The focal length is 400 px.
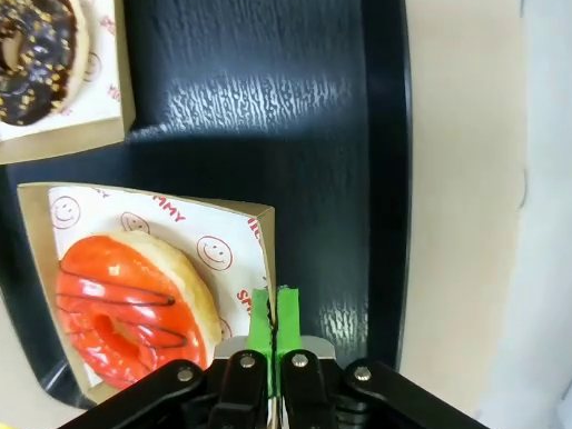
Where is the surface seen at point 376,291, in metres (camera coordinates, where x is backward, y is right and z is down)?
(-0.244, 0.057, 0.048)

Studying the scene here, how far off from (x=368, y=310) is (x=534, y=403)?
1726 mm

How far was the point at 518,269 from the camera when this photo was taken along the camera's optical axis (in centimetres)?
119.2

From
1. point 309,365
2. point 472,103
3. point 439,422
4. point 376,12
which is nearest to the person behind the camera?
point 439,422

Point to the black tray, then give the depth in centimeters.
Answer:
(256,52), 20.7 centimeters

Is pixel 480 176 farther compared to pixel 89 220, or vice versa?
pixel 480 176

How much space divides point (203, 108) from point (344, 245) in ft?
0.379

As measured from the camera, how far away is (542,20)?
3.028ft

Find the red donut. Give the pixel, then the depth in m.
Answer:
(130,303), 0.156 m

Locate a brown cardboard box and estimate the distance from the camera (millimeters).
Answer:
(257,227), 149 millimeters

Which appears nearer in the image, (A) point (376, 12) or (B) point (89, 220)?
(B) point (89, 220)

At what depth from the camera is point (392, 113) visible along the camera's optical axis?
19.9 centimetres

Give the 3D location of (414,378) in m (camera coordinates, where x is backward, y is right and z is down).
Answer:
(-0.277, 0.098, 0.124)

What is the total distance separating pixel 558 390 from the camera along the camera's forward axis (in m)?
1.361

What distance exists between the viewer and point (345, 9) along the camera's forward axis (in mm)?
196

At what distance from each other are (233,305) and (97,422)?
0.091 m

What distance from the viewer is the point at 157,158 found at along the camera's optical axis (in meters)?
0.231

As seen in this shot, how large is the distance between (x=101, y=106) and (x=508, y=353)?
1574mm

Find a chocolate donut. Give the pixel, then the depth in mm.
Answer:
[22,31], 172 mm

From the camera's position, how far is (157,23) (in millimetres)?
204

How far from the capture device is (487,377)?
273 mm
